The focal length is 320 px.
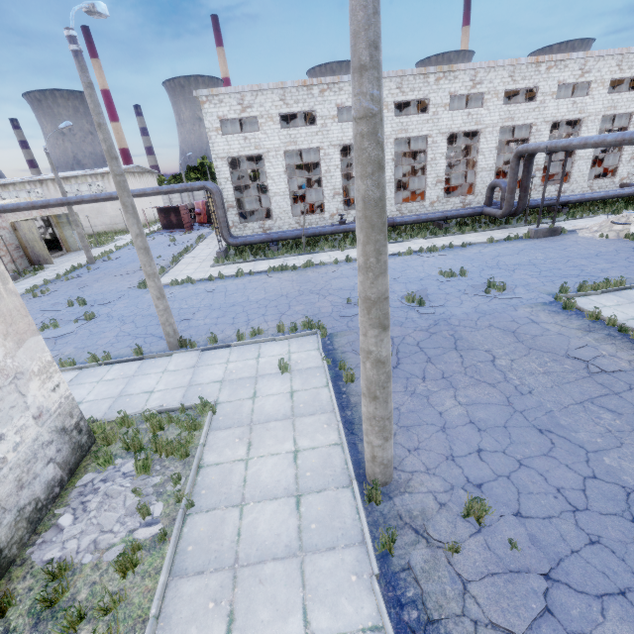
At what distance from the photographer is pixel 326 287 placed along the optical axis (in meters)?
15.6

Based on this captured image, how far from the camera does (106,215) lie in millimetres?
44812

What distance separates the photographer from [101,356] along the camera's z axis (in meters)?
11.5

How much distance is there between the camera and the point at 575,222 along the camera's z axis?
73.9 feet

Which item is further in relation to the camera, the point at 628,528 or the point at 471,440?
the point at 471,440

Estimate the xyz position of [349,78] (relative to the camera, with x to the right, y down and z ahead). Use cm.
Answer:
(239, -1769, 2353)

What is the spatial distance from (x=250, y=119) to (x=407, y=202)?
21146 millimetres

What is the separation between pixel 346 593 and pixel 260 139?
89.9ft

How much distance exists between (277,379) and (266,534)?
4.24m

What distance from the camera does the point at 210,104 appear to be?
23.5 meters

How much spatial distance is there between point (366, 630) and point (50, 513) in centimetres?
594

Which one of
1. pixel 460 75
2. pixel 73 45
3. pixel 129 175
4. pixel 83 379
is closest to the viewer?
pixel 73 45

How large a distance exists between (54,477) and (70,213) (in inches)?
1046

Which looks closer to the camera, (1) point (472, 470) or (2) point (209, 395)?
(1) point (472, 470)

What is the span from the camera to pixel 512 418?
22.4 ft

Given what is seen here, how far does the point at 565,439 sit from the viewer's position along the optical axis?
20.4 ft

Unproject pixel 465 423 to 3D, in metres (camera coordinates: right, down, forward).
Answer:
(3.20, 2.30, 6.85)

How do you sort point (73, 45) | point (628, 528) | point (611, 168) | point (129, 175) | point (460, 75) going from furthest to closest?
point (129, 175), point (611, 168), point (460, 75), point (73, 45), point (628, 528)

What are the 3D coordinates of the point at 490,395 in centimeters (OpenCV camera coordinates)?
(413, 187, 754)

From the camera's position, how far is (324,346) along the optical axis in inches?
412

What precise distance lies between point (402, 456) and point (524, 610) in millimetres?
2643

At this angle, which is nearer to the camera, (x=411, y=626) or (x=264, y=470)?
(x=411, y=626)

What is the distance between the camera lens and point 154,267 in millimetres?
10188
